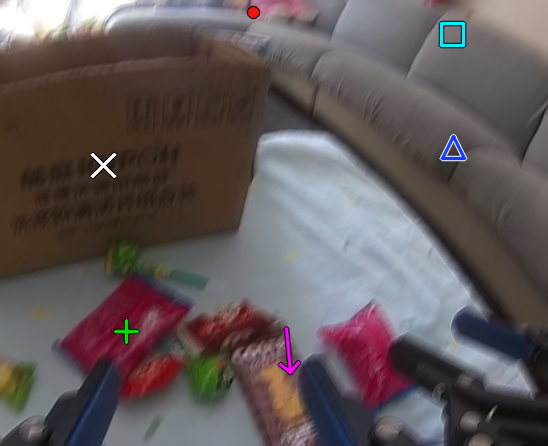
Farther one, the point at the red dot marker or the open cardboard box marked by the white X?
the point at the red dot marker

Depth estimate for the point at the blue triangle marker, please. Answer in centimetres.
~80.9 cm

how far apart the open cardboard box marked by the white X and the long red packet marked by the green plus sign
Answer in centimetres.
~10.3 cm

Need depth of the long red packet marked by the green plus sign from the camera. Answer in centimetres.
~17.7 cm

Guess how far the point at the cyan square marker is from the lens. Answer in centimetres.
~126.9 cm

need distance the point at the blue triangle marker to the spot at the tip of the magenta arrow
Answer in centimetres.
~83.7 cm

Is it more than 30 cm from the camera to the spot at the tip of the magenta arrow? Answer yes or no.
no

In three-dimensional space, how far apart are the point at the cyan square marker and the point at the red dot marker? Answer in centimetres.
~140.3 cm

